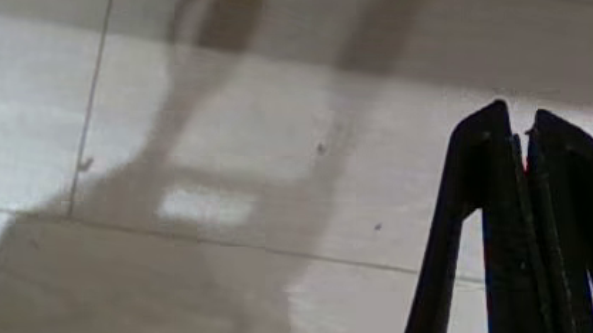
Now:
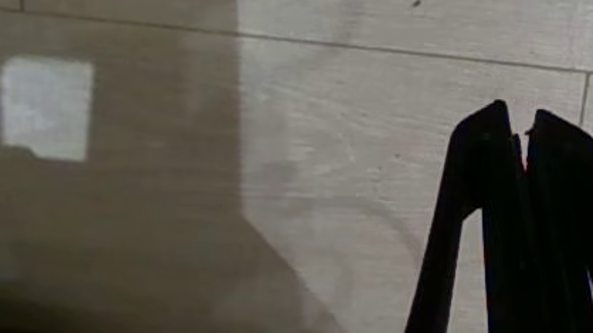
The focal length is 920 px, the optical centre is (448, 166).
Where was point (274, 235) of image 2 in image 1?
out of view
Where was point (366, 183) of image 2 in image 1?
out of view
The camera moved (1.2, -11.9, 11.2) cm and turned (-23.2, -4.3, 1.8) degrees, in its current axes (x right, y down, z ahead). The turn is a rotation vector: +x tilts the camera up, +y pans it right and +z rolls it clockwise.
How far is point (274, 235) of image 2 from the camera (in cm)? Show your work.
Match in image 1: out of view, so can't triangulate
Depth by eye ≈ 49.4 cm
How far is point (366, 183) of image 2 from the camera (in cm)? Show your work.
Match in image 1: out of view, so can't triangulate
Depth by eye ≈ 48.6 cm
